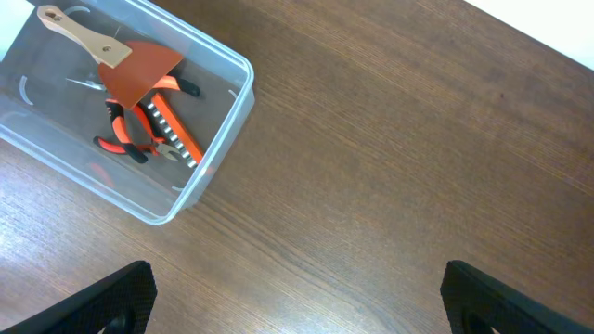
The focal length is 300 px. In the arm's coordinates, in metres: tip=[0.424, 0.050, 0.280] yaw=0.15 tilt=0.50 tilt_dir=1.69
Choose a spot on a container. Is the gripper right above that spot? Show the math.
Container: pixel (52, 112)
Where the gripper would land: (290, 210)
Gap right in the image ≈ -0.314 m
Gap up in the image ≈ 0.122 m
Image right, in the arm's axes = (cos(yaw), sin(yaw)) = (cos(0.15), sin(0.15)) = (0.989, 0.149)
Image up, in the arm's axes = (-sin(yaw), cos(yaw)) = (-0.149, 0.989)
Move = gap right * image right + gap up * image up = -0.314 * (0.989, 0.149) + 0.122 * (-0.149, 0.989) = (-0.329, 0.074) m
Goal = tip + move = (0.424, 0.050) + (-0.329, 0.074) = (0.095, 0.124) m
Length of the move = sqrt((-0.329)^2 + 0.074^2) = 0.337 m
Lined up (within 0.02 m)? 0.337 >= 0.02, so no
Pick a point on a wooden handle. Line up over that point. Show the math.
Wooden handle: pixel (106, 49)
Where the gripper would land: (290, 210)
Gap right in the image ≈ -0.231 m
Gap up in the image ≈ 0.197 m
Image right, in the arm's axes = (cos(yaw), sin(yaw)) = (cos(0.15), sin(0.15)) = (0.989, 0.149)
Image up, in the arm's axes = (-sin(yaw), cos(yaw)) = (-0.149, 0.989)
Move = gap right * image right + gap up * image up = -0.231 * (0.989, 0.149) + 0.197 * (-0.149, 0.989) = (-0.258, 0.160) m
Goal = tip + move = (0.424, 0.050) + (-0.258, 0.160) = (0.166, 0.210) m
Length of the move = sqrt((-0.258)^2 + 0.160^2) = 0.304 m
Lined up to begin with (within 0.02 m)? 0.304 >= 0.02, so no
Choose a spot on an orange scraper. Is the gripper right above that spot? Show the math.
Orange scraper: pixel (136, 61)
Where the gripper would land: (290, 210)
Gap right in the image ≈ -0.192 m
Gap up in the image ≈ 0.182 m
Image right, in the arm's axes = (cos(yaw), sin(yaw)) = (cos(0.15), sin(0.15)) = (0.989, 0.149)
Image up, in the arm's axes = (-sin(yaw), cos(yaw)) = (-0.149, 0.989)
Move = gap right * image right + gap up * image up = -0.192 * (0.989, 0.149) + 0.182 * (-0.149, 0.989) = (-0.217, 0.151) m
Goal = tip + move = (0.424, 0.050) + (-0.217, 0.151) = (0.207, 0.201) m
Length of the move = sqrt((-0.217)^2 + 0.151^2) = 0.264 m
Lined up (within 0.02 m)? 0.264 >= 0.02, so no
